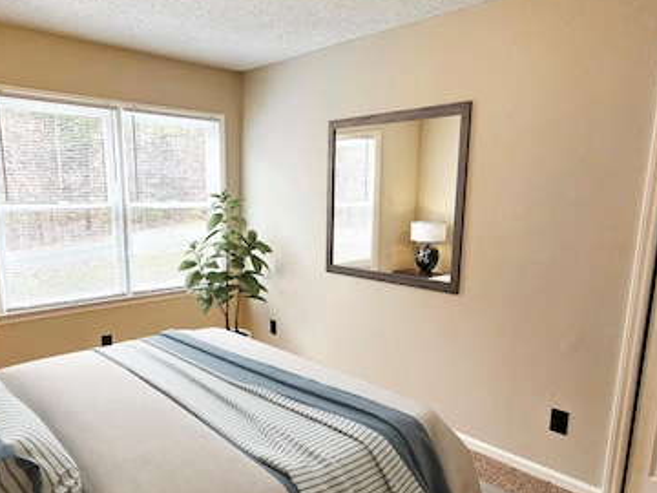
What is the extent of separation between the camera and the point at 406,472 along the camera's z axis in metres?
1.69

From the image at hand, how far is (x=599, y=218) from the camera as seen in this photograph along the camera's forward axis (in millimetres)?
2296

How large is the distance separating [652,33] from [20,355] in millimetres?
3798

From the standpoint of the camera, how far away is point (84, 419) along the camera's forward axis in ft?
5.38

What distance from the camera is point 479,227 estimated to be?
268cm

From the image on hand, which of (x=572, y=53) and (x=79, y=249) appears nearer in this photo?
(x=572, y=53)

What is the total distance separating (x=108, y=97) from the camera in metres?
3.25

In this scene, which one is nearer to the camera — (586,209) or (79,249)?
(586,209)

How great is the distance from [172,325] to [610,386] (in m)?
2.98

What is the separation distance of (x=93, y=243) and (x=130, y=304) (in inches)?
20.5

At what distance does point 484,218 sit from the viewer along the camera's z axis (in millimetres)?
2662

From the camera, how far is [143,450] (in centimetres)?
146

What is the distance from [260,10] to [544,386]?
2.52 m

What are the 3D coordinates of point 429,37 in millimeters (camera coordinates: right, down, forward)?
(559, -1179, 2838)

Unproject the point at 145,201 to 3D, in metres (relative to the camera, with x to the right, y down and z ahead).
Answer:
(-1.41, -0.33, 3.53)

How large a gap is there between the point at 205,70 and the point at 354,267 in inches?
78.6

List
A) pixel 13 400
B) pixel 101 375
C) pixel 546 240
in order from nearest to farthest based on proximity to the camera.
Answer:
pixel 13 400 → pixel 101 375 → pixel 546 240

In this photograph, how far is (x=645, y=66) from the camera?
2162mm

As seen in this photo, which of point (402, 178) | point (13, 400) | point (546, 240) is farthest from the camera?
point (402, 178)

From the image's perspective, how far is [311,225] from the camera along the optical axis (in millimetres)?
3622

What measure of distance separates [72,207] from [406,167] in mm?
2249

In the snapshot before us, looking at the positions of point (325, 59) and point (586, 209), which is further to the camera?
point (325, 59)

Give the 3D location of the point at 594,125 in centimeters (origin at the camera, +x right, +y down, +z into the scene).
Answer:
(120, -54, 230)
